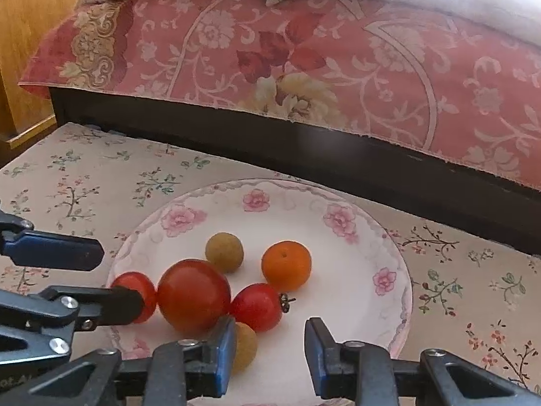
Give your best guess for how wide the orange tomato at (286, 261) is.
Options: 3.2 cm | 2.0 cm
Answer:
3.2 cm
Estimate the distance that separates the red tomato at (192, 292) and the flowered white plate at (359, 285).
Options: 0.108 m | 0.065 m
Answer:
0.108 m
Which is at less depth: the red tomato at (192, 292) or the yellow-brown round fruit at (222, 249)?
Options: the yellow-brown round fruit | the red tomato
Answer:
the red tomato
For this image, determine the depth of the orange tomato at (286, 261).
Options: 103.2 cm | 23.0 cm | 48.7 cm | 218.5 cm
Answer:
23.0 cm
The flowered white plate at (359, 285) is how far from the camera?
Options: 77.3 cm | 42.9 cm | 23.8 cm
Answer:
23.8 cm
